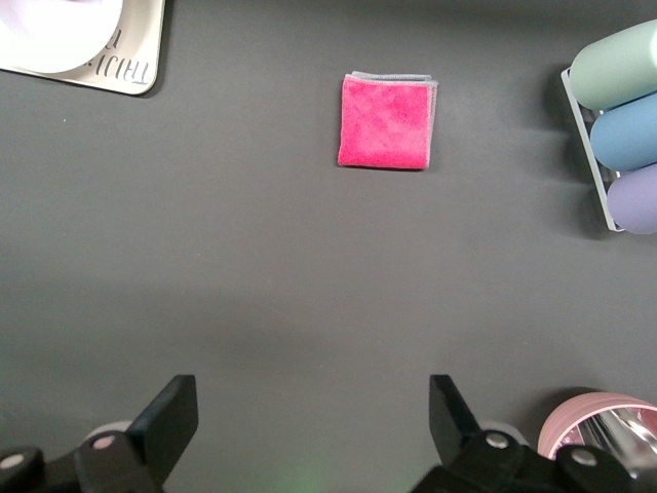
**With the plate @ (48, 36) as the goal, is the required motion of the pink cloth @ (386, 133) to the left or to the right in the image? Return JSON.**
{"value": "left"}

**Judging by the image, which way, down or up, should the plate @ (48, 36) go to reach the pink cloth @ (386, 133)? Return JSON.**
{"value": "down"}

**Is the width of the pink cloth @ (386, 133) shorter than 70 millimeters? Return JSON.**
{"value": false}

